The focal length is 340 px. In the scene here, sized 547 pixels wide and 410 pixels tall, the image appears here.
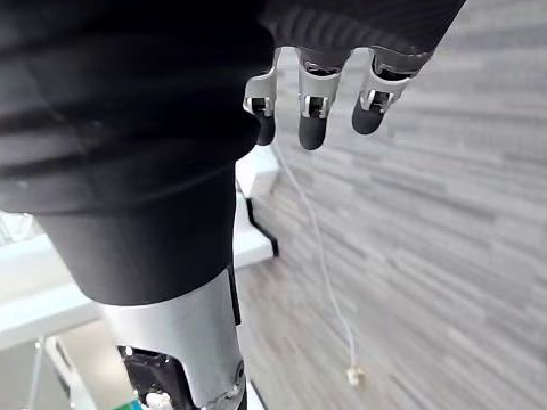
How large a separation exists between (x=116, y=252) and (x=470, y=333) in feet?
3.582

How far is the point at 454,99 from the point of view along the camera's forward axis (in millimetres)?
813

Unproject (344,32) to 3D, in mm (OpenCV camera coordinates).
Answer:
(16, -38, 78)

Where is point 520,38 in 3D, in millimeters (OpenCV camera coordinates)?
(458, -310, 650)

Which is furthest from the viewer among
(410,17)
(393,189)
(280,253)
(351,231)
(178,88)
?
(280,253)

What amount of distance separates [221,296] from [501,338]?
1012mm

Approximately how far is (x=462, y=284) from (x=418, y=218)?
0.212 meters

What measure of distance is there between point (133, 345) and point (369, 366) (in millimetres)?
1577

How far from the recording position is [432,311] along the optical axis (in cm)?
103.4

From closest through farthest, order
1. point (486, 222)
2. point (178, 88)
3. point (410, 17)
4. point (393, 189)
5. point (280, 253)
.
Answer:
point (178, 88)
point (410, 17)
point (486, 222)
point (393, 189)
point (280, 253)

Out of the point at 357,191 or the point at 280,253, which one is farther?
the point at 280,253

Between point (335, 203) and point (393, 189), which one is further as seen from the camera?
point (335, 203)

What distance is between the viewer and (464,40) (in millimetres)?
755

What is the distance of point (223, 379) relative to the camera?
0.075 metres

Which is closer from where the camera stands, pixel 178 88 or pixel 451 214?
pixel 178 88

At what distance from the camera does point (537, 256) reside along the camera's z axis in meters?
0.715

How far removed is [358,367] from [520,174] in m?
1.138

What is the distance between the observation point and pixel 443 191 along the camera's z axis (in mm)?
900

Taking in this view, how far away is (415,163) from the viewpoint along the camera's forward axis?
0.969m

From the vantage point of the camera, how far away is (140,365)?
68 mm

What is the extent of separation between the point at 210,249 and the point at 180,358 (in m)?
0.025

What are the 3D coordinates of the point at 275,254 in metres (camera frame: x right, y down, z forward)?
(0.010, 0.308, 2.137)

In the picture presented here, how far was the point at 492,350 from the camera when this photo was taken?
2.847 ft
